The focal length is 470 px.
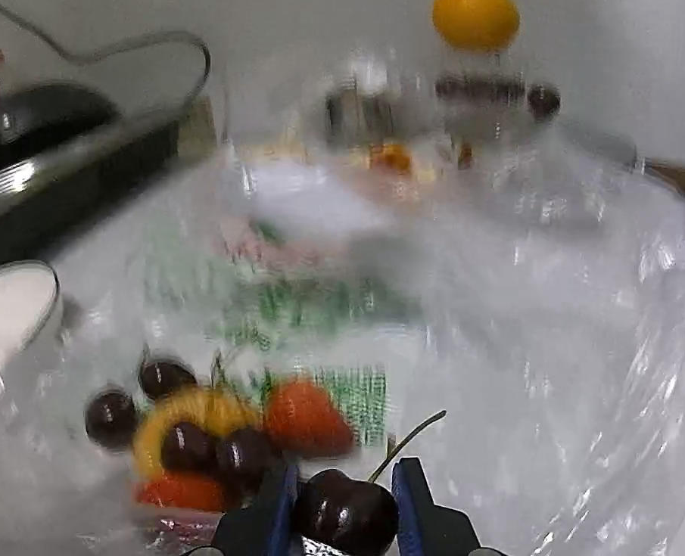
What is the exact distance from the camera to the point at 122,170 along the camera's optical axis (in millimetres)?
509

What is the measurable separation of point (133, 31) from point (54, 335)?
636mm

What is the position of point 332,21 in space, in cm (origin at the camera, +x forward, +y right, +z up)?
(59.6, -1.3, 36.8)

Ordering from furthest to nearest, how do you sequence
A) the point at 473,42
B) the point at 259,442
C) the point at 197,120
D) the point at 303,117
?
the point at 197,120 → the point at 303,117 → the point at 473,42 → the point at 259,442

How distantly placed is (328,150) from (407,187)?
426 mm

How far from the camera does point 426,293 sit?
23.5 centimetres

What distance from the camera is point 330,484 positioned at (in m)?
0.107

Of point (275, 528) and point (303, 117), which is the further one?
point (303, 117)

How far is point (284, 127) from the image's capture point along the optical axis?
695 mm

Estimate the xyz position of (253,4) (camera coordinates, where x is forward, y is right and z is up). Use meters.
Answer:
(0.604, -0.129, 0.412)

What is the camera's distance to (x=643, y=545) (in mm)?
129

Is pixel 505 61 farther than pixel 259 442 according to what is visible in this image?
Yes

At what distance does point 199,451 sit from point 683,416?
8.97 inches

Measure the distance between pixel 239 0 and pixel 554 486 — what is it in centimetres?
71.1

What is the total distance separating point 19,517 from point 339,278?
0.713 ft

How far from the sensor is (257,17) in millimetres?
612

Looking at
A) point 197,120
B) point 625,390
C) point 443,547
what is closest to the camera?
point 443,547

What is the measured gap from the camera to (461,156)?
1.248ft

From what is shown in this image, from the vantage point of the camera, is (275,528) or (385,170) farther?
(385,170)

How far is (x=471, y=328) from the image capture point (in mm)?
211

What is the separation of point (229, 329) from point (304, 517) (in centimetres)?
17.5

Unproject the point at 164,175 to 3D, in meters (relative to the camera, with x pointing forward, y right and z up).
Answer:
(0.591, -0.237, 0.144)

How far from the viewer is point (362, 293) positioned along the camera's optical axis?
275 millimetres
